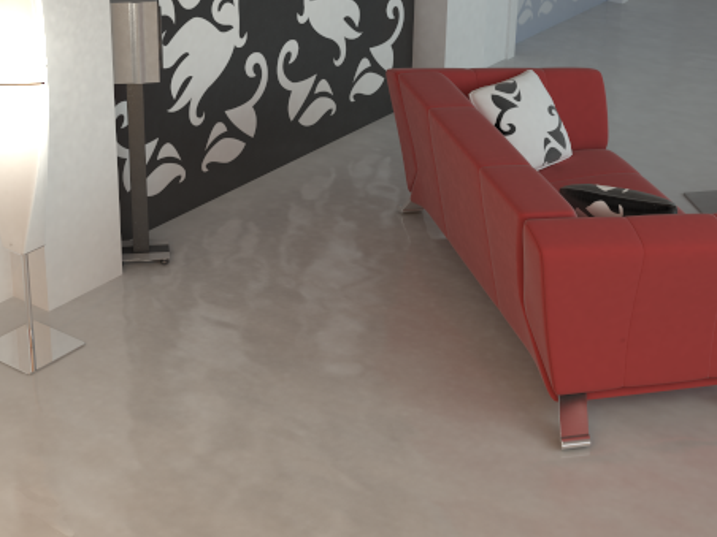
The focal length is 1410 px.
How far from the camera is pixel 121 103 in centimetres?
565

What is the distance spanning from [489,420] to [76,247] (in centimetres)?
174

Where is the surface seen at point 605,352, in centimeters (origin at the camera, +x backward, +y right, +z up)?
(-463, 80, -27)

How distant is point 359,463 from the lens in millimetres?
4524

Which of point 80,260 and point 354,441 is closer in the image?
point 354,441

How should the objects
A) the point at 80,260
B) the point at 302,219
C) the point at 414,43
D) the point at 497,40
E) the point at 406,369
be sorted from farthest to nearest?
1. the point at 497,40
2. the point at 414,43
3. the point at 302,219
4. the point at 80,260
5. the point at 406,369

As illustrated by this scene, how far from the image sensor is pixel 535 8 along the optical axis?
8.58 meters

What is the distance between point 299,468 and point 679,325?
132cm

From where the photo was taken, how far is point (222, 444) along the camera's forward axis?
4.60 m

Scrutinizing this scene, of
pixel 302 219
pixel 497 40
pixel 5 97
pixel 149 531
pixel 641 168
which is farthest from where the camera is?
pixel 497 40

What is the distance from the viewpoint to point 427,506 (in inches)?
171

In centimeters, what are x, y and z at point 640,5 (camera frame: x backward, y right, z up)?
(-931, 187, 175)

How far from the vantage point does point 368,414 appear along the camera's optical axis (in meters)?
4.78

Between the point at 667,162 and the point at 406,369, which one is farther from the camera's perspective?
the point at 667,162

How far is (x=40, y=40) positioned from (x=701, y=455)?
252 cm

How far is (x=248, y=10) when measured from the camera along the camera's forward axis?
615 cm

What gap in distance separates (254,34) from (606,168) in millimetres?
1683

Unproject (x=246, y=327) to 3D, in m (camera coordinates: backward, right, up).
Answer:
(-5.29, -0.42, -0.22)

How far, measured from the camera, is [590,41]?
8.57 metres

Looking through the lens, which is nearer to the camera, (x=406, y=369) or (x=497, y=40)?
(x=406, y=369)

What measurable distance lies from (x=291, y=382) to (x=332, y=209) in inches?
58.0

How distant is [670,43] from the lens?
337 inches

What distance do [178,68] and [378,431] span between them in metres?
2.00
